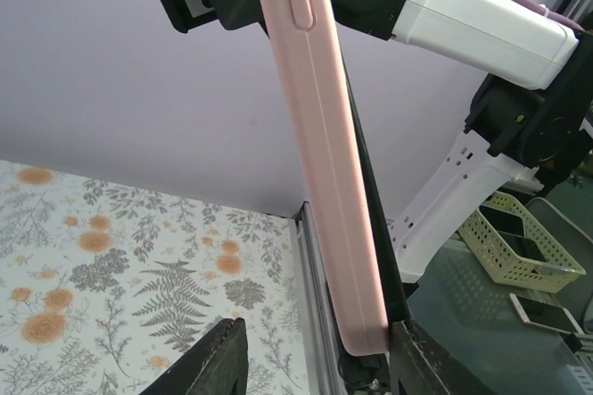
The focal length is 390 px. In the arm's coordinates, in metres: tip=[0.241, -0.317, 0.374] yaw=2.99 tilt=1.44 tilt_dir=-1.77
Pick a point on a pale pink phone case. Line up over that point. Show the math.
Pale pink phone case: at (300, 25)
Going straight down, the gripper lands: below the picture
Gap right in the picture ≈ -0.026 m
Gap up in the picture ≈ 0.016 m
Picture right, in the arm's axes = (cos(yaw), sin(yaw)) = (cos(2.99), sin(2.99)) = (-0.989, 0.151)
Picture up, in the arm's axes = (-sin(yaw), cos(yaw)) = (-0.151, -0.989)
Move = gap right × picture right + gap up × picture up = -0.026 × (-0.989, 0.151) + 0.016 × (-0.151, -0.989) = (0.023, -0.020) m
Goal = tip + move = (0.241, -0.317) + (0.023, -0.020) = (0.264, -0.337) m
Distance to move = √(0.023² + (-0.020)²) = 0.030 m
Lined up to begin with (within 0.02 m)? 0.030 ≥ 0.02, so no
